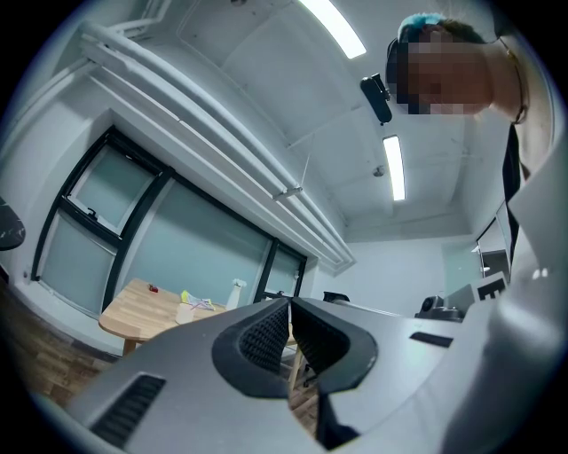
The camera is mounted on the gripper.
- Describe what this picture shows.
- A fisheye view past a grey gripper with black ridged jaws shows a white room with a wooden table, dark-framed windows, ceiling pipes and a person with a blurred face at the upper right.
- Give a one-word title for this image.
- Gripper
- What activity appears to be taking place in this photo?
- holding up a gripper device
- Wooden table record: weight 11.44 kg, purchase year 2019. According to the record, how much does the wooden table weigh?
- 11.44 kg
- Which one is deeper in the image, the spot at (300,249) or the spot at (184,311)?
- The spot at (300,249).
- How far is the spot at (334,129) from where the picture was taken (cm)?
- 159 cm.
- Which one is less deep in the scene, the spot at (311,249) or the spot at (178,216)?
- The spot at (178,216).
